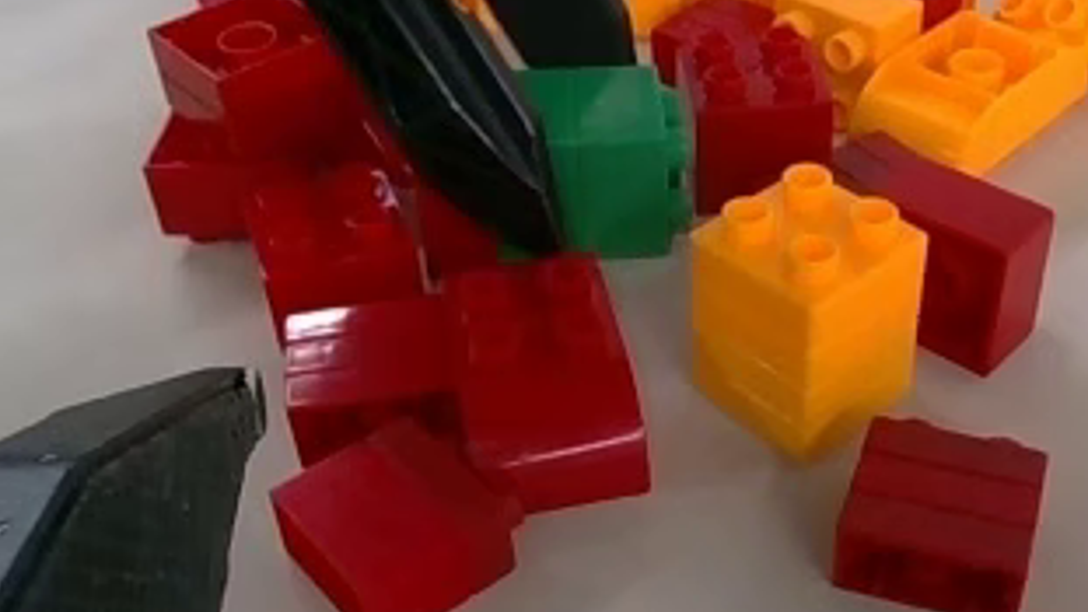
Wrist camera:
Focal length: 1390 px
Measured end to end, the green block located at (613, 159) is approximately 4.2cm.
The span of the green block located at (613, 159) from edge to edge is 2.9cm.
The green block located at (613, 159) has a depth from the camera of 28.1cm.
